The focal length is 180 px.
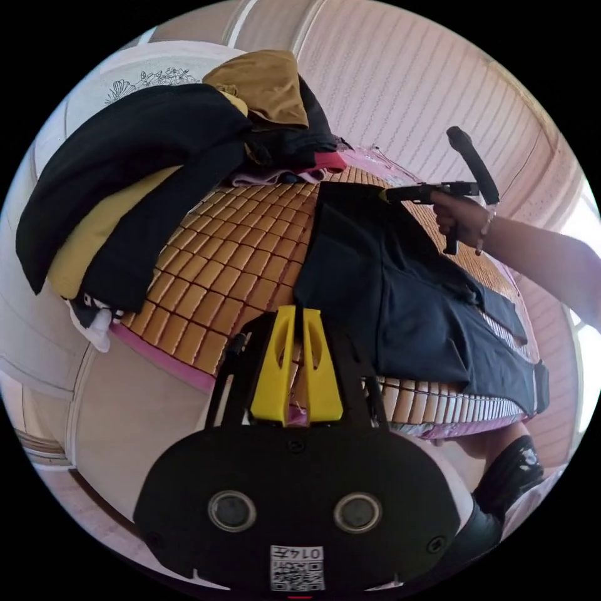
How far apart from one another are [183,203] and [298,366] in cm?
22.4

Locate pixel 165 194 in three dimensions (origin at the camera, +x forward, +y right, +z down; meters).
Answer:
(0.128, -0.143, -0.117)

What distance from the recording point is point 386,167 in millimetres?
888

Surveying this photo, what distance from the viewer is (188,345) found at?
5.74 inches

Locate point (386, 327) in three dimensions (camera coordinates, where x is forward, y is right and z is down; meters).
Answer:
(0.206, 0.105, 0.027)

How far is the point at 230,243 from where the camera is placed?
0.21 m

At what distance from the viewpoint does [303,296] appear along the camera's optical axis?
0.20 m

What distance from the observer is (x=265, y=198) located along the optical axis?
11.22 inches

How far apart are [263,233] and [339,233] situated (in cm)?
11.6

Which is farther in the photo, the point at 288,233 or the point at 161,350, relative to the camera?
the point at 288,233

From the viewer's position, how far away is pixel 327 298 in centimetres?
20.8

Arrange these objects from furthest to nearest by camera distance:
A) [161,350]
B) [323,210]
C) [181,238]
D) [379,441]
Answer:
[323,210] → [181,238] → [161,350] → [379,441]

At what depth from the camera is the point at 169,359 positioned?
0.14m

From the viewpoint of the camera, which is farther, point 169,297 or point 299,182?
point 299,182

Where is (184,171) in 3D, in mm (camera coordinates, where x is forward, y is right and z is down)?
(136, -133, -152)

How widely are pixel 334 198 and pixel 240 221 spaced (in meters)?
0.19

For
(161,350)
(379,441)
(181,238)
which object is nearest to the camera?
(379,441)

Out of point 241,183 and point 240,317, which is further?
point 241,183

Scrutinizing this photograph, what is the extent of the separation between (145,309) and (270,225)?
0.20 metres

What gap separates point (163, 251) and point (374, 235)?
0.33 meters

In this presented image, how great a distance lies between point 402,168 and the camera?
3.670ft

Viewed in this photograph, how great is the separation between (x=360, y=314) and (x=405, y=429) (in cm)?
15.8

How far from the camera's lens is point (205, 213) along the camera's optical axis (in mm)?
234
